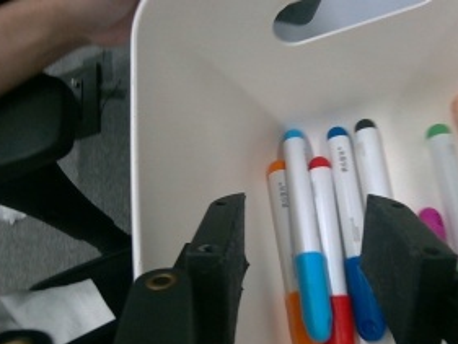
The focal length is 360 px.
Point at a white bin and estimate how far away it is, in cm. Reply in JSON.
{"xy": [230, 85], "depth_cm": 18.8}
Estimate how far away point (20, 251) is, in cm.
108.4
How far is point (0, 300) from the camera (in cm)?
37.3
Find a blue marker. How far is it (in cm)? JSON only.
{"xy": [310, 260], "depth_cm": 20.4}
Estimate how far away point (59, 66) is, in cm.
134.1
